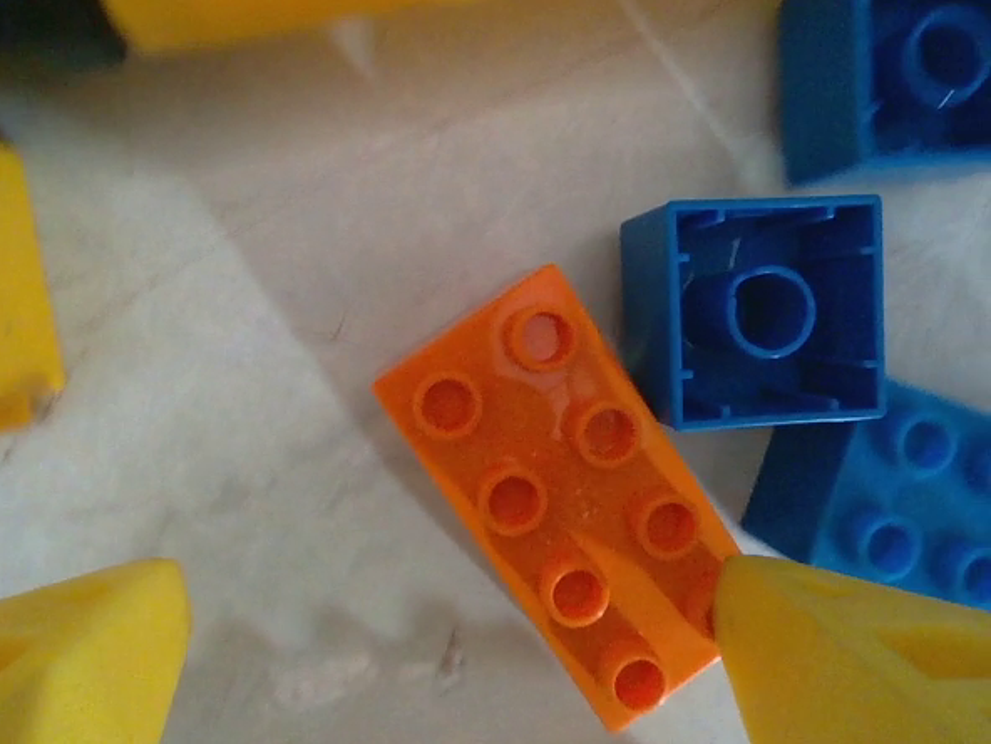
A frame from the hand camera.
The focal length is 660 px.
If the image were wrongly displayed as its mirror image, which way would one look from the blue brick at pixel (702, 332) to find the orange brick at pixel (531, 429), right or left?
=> Right.
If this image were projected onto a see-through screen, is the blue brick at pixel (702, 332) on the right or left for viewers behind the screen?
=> Left.
